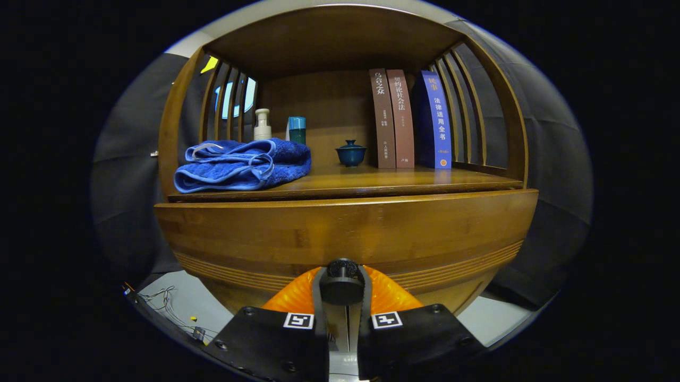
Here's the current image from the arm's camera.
- Along the viewing direction, how far away is the blue book at (436, 122)? Answer in a sentence.
- In this image, the depth of the blue book at (436, 122) is roughly 28.5 centimetres.
- Along the viewing direction, how far away is the teal-capped bottle at (297, 130)? Answer in a sentence.
- In this image, the depth of the teal-capped bottle at (297, 130) is roughly 34.3 centimetres.
- Along the viewing direction, how far away is the cream pump bottle at (262, 124)? Answer in a sentence.
- In this image, the depth of the cream pump bottle at (262, 124) is roughly 34.3 centimetres.
- Along the viewing direction, how far away is the spot at (302, 225)? Answer in a sentence.
- In this image, the depth of the spot at (302, 225) is roughly 13.9 centimetres.
- Along the viewing direction, how far away is the spot at (384, 70)? Answer in a sentence.
- In this image, the depth of the spot at (384, 70) is roughly 27.7 centimetres.
- Along the viewing direction, how far away is the spot at (431, 229)? Answer in a sentence.
- In this image, the depth of the spot at (431, 229) is roughly 14.0 centimetres.
- The teal-capped bottle at (297, 130) from the blue book at (436, 122), distance? Answer in a sentence.
- A string stretched from the teal-capped bottle at (297, 130) to the blue book at (436, 122) would measure 29.6 centimetres.
